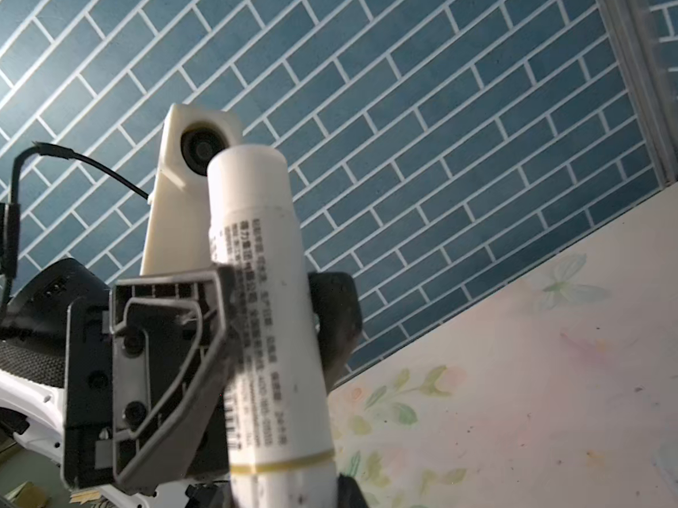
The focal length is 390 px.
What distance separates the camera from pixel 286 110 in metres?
0.589

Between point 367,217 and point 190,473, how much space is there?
558mm

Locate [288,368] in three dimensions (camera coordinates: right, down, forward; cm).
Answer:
(-1.2, 2.4, 8.6)

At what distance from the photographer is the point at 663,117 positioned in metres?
0.644

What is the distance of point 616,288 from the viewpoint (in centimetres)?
54.2

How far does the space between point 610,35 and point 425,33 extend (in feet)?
0.827

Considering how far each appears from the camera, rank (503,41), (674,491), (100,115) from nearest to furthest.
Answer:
1. (674,491)
2. (100,115)
3. (503,41)

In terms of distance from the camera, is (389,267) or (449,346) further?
(389,267)

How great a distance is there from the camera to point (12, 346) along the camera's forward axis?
18.2 cm

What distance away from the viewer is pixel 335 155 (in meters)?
0.620

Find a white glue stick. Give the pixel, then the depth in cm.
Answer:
[260, 304], 8.9 cm

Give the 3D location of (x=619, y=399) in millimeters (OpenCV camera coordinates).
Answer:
(278, 139, 430)

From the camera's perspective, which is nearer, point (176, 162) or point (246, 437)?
point (246, 437)

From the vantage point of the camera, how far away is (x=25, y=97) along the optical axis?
0.534 meters

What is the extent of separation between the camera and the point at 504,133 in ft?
2.112

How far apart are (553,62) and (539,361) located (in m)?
0.397

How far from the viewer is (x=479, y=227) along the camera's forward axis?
68.9 centimetres

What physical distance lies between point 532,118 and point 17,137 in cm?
78.8
